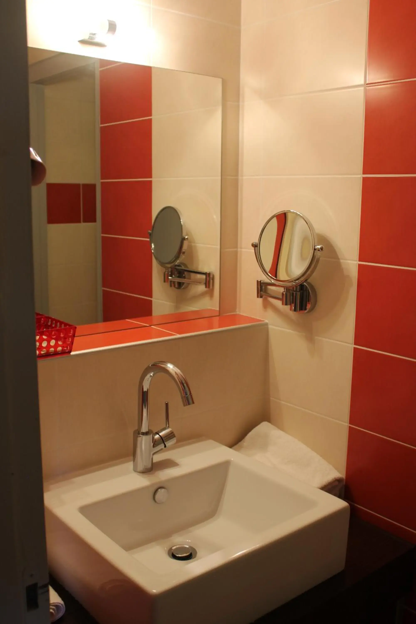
What's the z-distance of the large wall mirror @ column 121, row 186 from the camera? In m, please.
2.2

Test: the large wall mirror @ column 121, row 186 width greater than 1 m? Answer yes or no.
No

